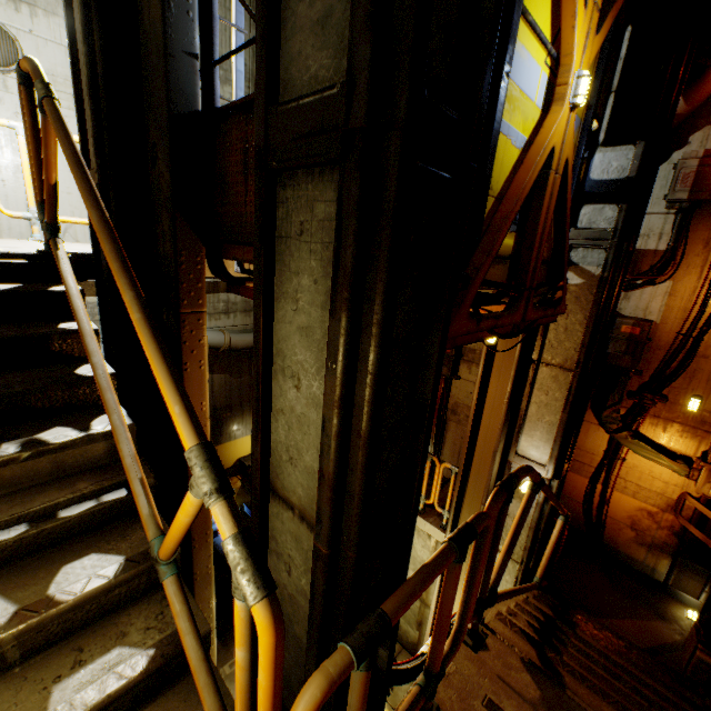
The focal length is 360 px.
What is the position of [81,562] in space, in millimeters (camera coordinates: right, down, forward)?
(-1447, 1095, 1879)

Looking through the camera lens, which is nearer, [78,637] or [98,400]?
[78,637]

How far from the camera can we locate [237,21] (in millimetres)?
3562

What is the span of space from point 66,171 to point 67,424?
318 inches

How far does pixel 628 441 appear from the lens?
19.9 feet

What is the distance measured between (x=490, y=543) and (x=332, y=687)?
5.24ft

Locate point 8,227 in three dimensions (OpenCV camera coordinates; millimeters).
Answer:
(-6981, -2580, 7148)

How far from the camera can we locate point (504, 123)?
7.26ft

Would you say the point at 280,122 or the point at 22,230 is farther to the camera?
the point at 22,230

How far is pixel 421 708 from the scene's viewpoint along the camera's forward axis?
83.8 inches

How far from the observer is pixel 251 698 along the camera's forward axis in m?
1.25

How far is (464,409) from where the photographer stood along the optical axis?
8.37 metres

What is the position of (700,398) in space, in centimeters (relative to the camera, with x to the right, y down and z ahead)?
(534, 66, 551)

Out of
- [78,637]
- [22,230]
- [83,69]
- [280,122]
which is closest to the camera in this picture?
[280,122]

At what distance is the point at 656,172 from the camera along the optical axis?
12.7 feet

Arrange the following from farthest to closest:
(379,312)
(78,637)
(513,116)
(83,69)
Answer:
(83,69)
(513,116)
(78,637)
(379,312)

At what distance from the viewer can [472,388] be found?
8.16 metres

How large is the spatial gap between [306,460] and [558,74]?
2.96 metres

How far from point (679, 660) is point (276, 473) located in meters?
6.93

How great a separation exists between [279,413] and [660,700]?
4487 mm

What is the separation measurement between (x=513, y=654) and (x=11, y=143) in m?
10.9

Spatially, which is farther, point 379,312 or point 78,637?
point 78,637

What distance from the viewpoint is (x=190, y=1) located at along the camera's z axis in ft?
8.58
